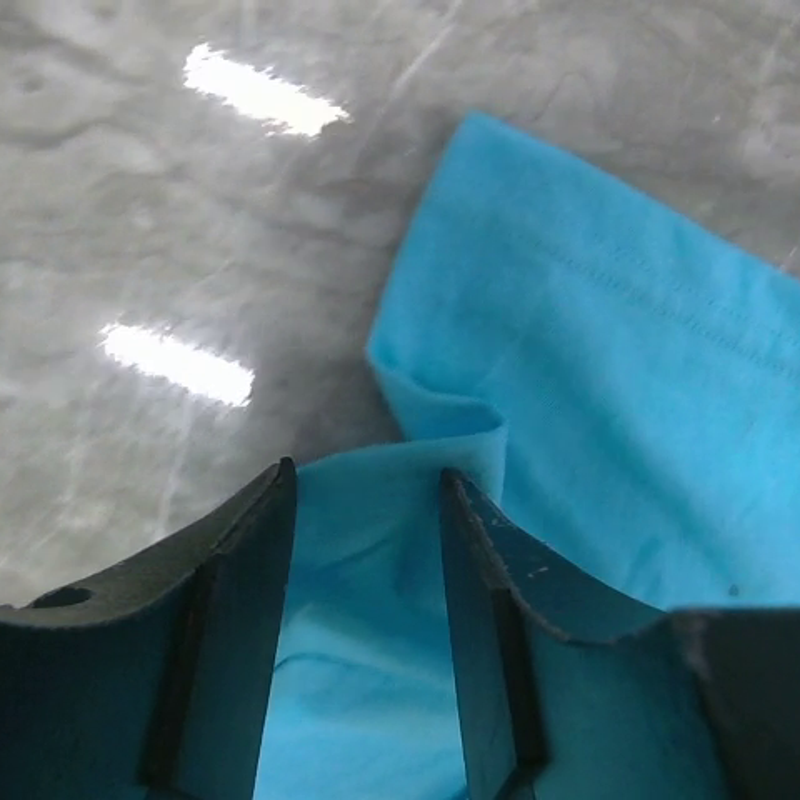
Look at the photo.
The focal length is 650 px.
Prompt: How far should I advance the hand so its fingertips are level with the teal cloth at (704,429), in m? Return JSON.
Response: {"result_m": 0.012}

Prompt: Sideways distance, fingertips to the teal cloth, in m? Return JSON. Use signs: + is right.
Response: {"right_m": 0.079}

